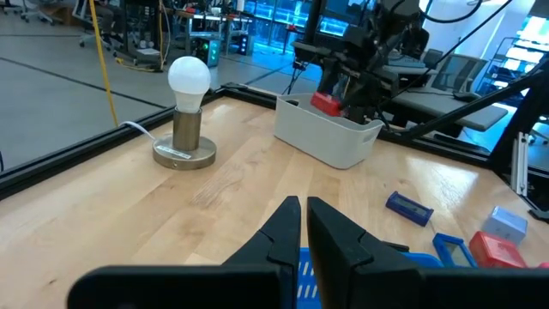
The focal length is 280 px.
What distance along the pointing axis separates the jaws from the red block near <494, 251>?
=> 18.2 cm in the pointing direction.
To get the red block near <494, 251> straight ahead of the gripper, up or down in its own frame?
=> It's down.
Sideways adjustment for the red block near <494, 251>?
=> Estimate: 25.6 cm right.
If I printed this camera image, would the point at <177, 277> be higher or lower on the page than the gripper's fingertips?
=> The point at <177, 277> is lower in the camera image.
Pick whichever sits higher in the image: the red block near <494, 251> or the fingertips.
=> The fingertips are higher in the image.
